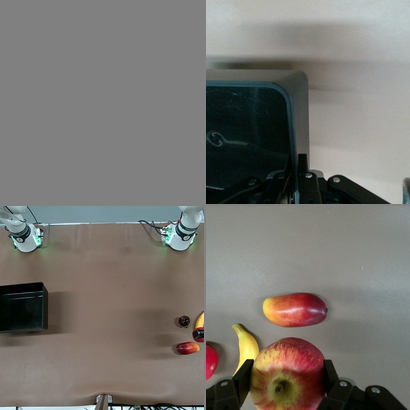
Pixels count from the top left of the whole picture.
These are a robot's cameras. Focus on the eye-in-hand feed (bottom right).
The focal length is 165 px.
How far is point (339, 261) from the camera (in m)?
0.33
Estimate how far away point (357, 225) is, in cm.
32.3
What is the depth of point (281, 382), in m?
0.13
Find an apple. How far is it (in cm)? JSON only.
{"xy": [287, 374], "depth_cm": 13.2}
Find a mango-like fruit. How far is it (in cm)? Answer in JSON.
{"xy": [295, 309], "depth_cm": 29.2}
